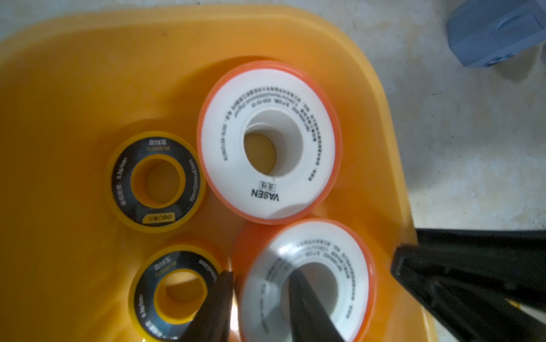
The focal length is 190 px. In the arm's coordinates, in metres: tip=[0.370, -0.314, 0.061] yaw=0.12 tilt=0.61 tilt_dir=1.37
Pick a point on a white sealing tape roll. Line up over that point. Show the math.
White sealing tape roll: at (348, 266)
Going straight down, the gripper lands at: (265, 279)
Error right in the picture ≈ 0.038 m
Error up in the picture ≈ 0.007 m
Picture right, in the arm's axes = (cos(yaw), sin(yaw)) = (cos(0.12), sin(0.12)) = (0.993, 0.120)
Picture up, in the arm's axes = (-sin(yaw), cos(yaw)) = (-0.120, 0.993)
Move = error right * picture right + error up * picture up = 0.038 * (0.993, 0.120) + 0.007 * (-0.120, 0.993) = (0.037, 0.012) m
Target = tip + move = (0.370, -0.314) + (0.037, 0.012) = (0.407, -0.302) m
Length of the move = sqrt(0.037^2 + 0.012^2) = 0.039 m
Lined up before moving (within 0.02 m)? 0.039 >= 0.02, so no
